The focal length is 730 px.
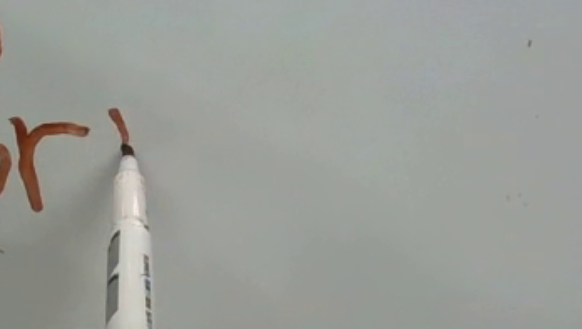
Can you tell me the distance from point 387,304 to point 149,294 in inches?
4.17

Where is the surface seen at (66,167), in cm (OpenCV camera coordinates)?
(-6.1, 0.1, 19.2)

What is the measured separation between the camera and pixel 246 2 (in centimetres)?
18.4

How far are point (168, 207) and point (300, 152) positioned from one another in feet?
0.130

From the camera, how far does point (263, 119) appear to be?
0.199 metres

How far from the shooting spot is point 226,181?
20.4 cm

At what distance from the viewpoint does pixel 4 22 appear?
0.567 ft

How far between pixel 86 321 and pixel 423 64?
0.399 ft

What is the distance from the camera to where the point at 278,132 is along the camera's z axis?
201 millimetres

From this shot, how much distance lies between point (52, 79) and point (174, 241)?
0.058m

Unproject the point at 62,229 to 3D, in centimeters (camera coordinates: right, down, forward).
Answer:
(-6.5, 1.8, 19.9)

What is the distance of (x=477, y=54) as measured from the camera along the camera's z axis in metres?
0.204

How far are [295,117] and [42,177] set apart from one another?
7.0cm

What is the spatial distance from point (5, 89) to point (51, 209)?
36mm

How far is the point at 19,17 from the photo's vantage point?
0.173m

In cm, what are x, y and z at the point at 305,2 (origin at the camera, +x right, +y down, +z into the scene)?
(0.2, -3.9, 18.8)

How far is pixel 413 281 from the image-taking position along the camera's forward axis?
0.761ft

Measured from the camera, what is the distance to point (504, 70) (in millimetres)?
207
